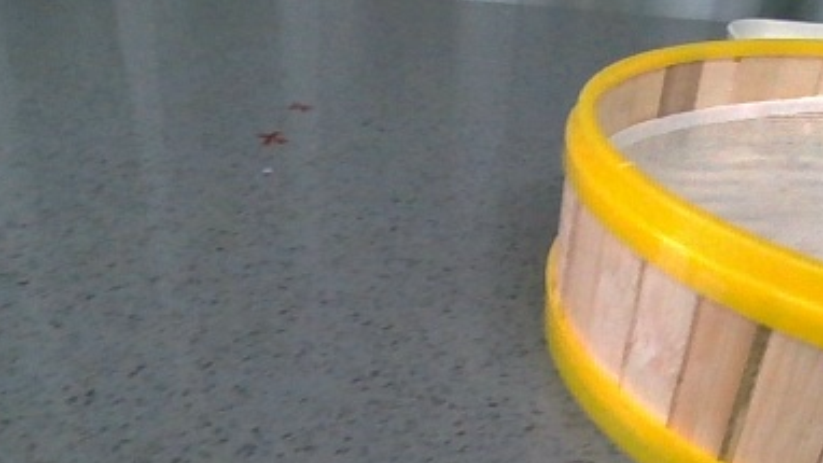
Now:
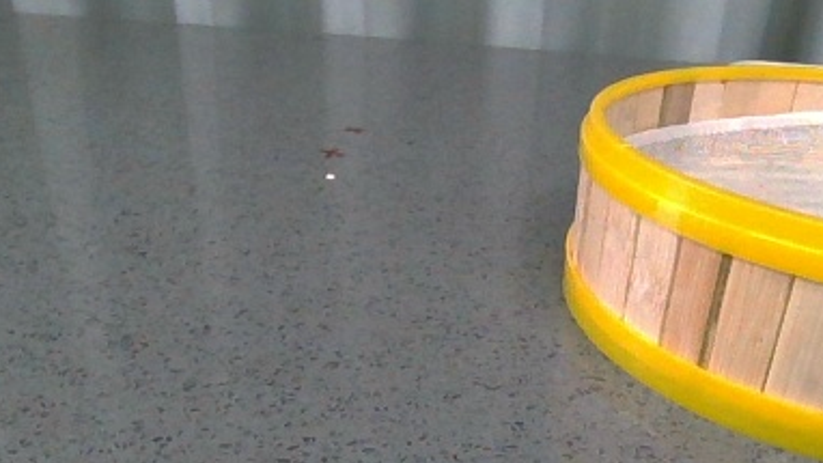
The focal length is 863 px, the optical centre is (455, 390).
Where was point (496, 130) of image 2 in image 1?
[466, 105]
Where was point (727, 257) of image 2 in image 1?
[764, 329]
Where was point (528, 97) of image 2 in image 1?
[504, 63]
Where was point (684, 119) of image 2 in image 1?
[688, 106]
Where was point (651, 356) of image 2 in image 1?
[657, 439]
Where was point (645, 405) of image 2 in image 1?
out of view
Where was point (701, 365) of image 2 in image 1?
[723, 458]
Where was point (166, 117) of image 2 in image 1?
[83, 92]
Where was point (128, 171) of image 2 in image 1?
[25, 165]
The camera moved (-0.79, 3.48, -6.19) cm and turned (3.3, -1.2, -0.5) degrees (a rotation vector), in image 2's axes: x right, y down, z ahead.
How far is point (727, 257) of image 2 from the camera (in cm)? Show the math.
Same point in image 1: (764, 329)
Lens distortion: small
Corrected for the turn = (764, 329) rotated by (-3.3, 1.2, 0.5) degrees = (784, 381)
Disparity in y = 381 − 257 = 124 px
Pixels from centre = 381 − 390 = -9 px
Depth = (focal length × move down − pixels from centre × move ahead) / disparity = (863 × 3.48 − (-9) × (-6.19)) / 124 = (3003.24 − 55.71) / 124 = 2947.53 / 124 = 23.8 cm
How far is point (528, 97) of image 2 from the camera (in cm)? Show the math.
Same point in image 1: (504, 63)
Lens distortion: small
Corrected for the turn = (504, 63) rotated by (-3.3, 1.2, 0.5) degrees = (524, 119)
Disparity in y = 119 − 97 = 22 px
Pixels from centre = 119 − 390 = -271 px
Depth = (focal length × move down − pixels from centre × move ahead) / disparity = (863 × 3.48 − (-271) × (-6.19)) / 22 = (3003.24 − 1677.49) / 22 = 1325.75 / 22 = 60.3 cm
